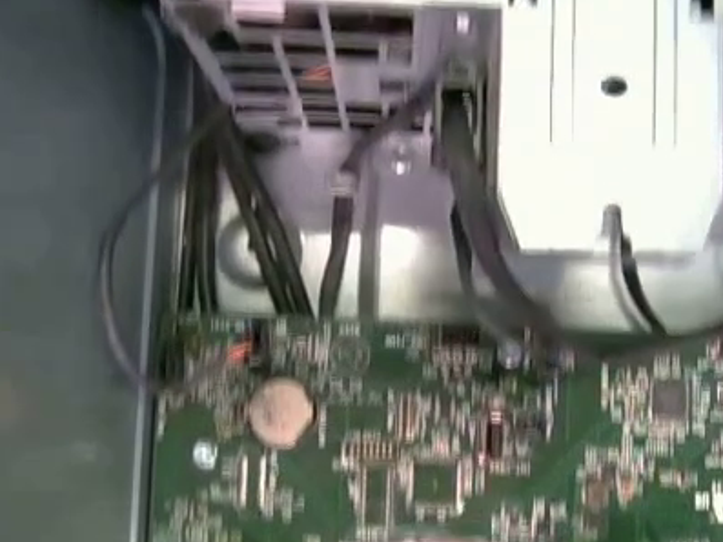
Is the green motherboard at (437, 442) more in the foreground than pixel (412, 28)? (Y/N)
N
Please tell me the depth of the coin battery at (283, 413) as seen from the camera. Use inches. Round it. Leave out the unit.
9
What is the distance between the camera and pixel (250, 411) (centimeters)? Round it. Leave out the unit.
22
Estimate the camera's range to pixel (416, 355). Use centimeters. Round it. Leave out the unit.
23
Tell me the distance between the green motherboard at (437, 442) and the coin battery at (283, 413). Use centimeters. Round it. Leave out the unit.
5
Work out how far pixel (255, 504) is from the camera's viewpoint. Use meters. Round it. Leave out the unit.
0.22
